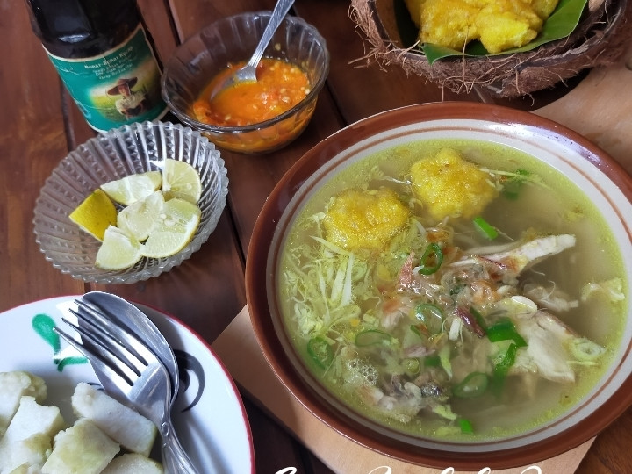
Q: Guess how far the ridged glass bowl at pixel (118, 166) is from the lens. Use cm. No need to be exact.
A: 48cm.
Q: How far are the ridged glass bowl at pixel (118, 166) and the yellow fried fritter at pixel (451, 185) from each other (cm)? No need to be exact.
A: 19cm.
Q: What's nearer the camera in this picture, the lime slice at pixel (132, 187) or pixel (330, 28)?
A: The lime slice at pixel (132, 187).
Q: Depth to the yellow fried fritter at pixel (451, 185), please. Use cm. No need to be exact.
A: 43cm.
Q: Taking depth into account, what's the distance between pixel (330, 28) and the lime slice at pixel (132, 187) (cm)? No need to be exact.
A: 17cm.
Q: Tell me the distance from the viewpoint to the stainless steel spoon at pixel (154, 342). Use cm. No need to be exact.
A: 40cm.
